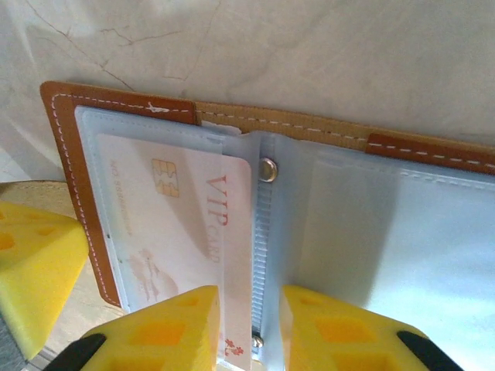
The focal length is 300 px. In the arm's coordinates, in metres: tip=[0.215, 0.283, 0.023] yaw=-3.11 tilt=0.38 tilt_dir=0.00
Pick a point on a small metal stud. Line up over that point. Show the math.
Small metal stud: at (268, 170)
Spot straight below the gripper: (256, 285)
Error right in the image ≈ 0.003 m
Error up in the image ≈ 0.040 m
Image right, in the arm's axes = (cos(yaw), sin(yaw)) = (cos(-3.11), sin(-3.11)) = (-1.000, -0.032)
Image up, in the arm's axes = (-sin(yaw), cos(yaw)) = (0.032, -1.000)
Move = error right × image right + error up × image up = 0.003 × (-1.000, -0.032) + 0.040 × (0.032, -1.000) = (-0.002, -0.040) m
Goal = tip + move = (0.215, 0.283) + (-0.002, -0.040) = (0.213, 0.243) m
Length of the move = √((-0.002)² + (-0.040)²) = 0.040 m
Lined up before the move (within 0.02 m)? 0.040 ≥ 0.02, so no
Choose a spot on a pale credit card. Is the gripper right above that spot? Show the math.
Pale credit card: at (179, 219)
Spot straight below the gripper: (256, 285)
Error right in the image ≈ -0.026 m
Error up in the image ≈ 0.020 m
Image right, in the arm's axes = (cos(yaw), sin(yaw)) = (cos(-3.11), sin(-3.11)) = (-1.000, -0.032)
Image up, in the arm's axes = (-sin(yaw), cos(yaw)) = (0.032, -1.000)
Move = error right × image right + error up × image up = -0.026 × (-1.000, -0.032) + 0.020 × (0.032, -1.000) = (0.027, -0.019) m
Goal = tip + move = (0.215, 0.283) + (0.027, -0.019) = (0.242, 0.264) m
Length of the move = √(0.027² + (-0.019)²) = 0.033 m
Lined up (within 0.02 m)? 0.033 ≥ 0.02, so no
